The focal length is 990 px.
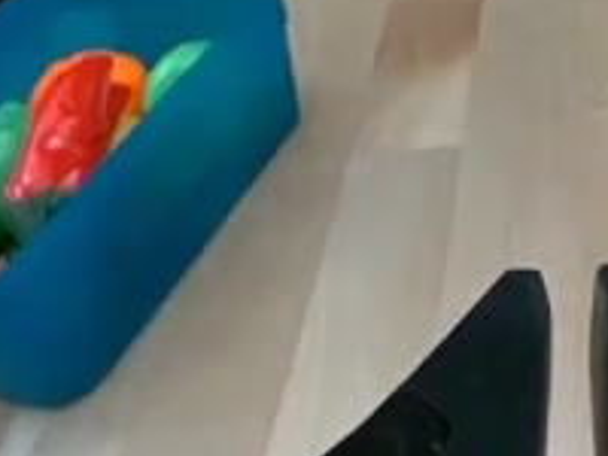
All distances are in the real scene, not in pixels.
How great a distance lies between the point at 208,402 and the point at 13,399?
0.217 ft

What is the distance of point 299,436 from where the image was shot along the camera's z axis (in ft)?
1.017

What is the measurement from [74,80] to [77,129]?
2.7 cm

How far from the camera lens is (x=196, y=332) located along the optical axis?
356mm

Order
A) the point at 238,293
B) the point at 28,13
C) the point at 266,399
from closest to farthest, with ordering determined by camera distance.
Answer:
the point at 266,399 → the point at 238,293 → the point at 28,13

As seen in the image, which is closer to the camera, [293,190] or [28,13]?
[293,190]

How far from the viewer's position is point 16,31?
0.446 meters

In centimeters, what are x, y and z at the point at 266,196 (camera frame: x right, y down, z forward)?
(-1.4, -1.3, 40.3)

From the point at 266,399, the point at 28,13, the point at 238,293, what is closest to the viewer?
the point at 266,399

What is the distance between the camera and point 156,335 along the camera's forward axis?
0.361 metres

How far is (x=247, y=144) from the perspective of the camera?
402 millimetres

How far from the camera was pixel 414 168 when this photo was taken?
1.271 feet

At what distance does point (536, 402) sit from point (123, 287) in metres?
0.282

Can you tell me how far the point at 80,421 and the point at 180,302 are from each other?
53mm

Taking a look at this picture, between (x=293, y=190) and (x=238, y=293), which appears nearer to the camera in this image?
(x=238, y=293)

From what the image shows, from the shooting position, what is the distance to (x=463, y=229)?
1.161 feet

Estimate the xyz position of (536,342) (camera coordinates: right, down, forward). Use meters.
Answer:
(0.020, 0.010, 0.084)

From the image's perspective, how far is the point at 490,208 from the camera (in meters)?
0.358

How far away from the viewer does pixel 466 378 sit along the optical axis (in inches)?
3.05

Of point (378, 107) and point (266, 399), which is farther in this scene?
point (378, 107)

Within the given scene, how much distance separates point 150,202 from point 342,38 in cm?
16.7

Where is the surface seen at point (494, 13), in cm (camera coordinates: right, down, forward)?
(9.0, -10.2, 45.6)

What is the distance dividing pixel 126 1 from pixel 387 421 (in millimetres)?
403
